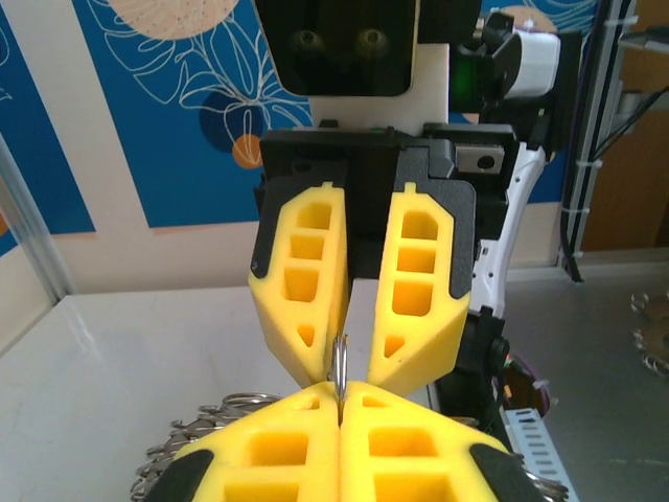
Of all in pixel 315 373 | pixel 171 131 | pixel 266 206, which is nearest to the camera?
pixel 315 373

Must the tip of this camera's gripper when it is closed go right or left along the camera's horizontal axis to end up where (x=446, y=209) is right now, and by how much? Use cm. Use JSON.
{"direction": "right", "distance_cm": 3.3}

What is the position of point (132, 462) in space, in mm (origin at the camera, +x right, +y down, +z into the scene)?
(-248, 260, 498)

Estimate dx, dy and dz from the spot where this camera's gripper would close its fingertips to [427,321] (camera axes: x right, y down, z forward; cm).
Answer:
(2.3, -1.6, 1.7)

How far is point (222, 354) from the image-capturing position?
0.653 m

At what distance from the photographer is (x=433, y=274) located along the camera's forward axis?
0.384ft

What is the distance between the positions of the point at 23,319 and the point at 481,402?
0.845m

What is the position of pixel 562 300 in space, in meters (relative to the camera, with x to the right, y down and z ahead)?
(0.382, 0.084, 0.685)

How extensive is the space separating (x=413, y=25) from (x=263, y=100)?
23.81 inches

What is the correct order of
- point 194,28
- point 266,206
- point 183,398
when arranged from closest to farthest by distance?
point 266,206
point 183,398
point 194,28

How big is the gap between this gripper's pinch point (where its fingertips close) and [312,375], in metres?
0.016

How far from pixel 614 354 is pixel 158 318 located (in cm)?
73.9

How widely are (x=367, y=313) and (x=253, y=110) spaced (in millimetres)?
390

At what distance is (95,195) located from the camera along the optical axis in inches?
30.39

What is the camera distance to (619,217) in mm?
756

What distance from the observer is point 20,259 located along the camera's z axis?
79.3 cm

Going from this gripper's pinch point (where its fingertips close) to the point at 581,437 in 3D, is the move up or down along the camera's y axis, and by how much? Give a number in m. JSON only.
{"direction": "down", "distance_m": 0.182}

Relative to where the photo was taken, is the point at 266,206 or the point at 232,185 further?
the point at 232,185

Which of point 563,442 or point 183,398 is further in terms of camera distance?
point 183,398

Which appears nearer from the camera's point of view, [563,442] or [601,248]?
[563,442]

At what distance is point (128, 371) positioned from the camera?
63.6 centimetres

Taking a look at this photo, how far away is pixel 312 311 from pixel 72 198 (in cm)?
83.6

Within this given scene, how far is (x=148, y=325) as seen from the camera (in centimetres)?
73.5

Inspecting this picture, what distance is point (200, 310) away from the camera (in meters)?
0.761

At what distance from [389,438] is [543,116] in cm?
45.3

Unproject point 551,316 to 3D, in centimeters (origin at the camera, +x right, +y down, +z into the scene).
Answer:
(34.6, 10.6, 65.4)

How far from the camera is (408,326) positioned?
4.31 inches
